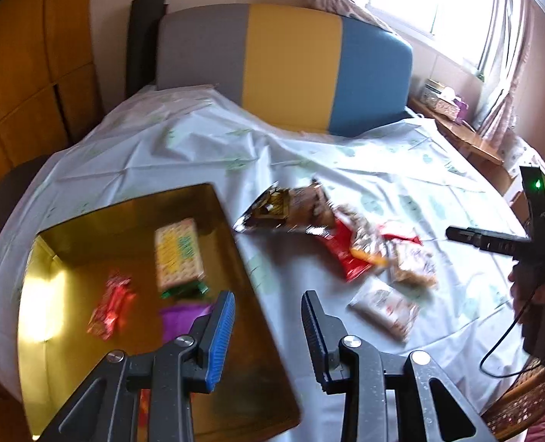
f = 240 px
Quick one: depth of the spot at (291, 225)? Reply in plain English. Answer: 0.285 meters from the camera.
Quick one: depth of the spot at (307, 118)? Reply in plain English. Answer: 0.927 meters from the camera.
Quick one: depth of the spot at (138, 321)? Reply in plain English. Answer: 0.203 meters from the camera.
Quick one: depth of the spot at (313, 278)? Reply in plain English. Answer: 0.263 meters from the camera.
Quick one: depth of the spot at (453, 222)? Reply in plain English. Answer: 0.386 meters from the camera.
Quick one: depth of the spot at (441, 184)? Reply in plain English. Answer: 0.474 meters from the camera.
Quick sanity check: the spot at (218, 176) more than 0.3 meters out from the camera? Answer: yep
